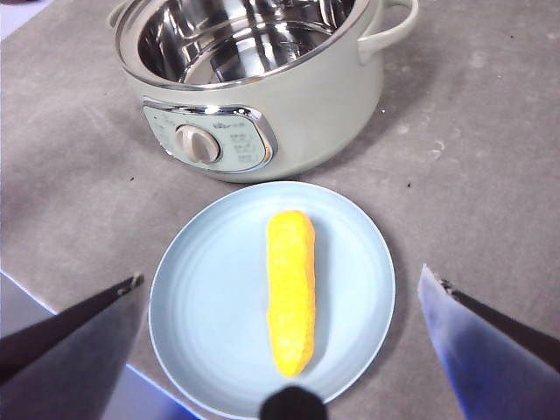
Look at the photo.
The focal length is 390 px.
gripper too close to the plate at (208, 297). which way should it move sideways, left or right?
right
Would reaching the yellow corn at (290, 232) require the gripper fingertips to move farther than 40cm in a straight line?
no
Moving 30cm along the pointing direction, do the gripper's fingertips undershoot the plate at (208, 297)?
no
